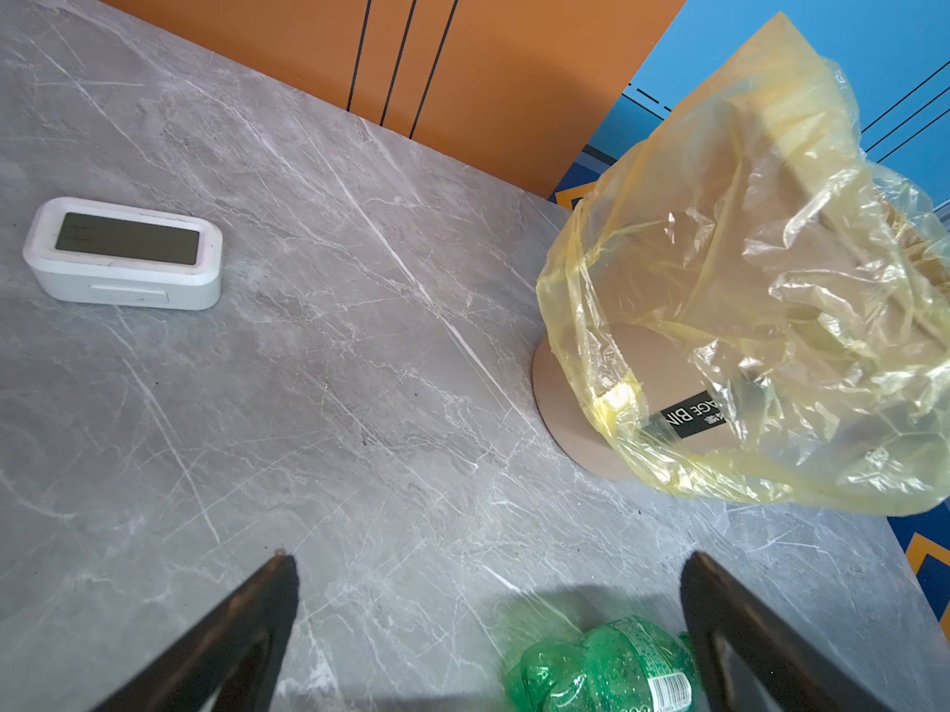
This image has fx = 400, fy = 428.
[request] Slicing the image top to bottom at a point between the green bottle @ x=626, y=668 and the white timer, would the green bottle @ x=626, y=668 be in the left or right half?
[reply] right
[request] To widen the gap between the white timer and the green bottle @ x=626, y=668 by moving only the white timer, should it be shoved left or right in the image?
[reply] left
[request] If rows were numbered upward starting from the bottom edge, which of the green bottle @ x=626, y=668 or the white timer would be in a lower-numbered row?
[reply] the green bottle
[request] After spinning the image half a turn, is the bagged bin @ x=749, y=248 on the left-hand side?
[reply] yes
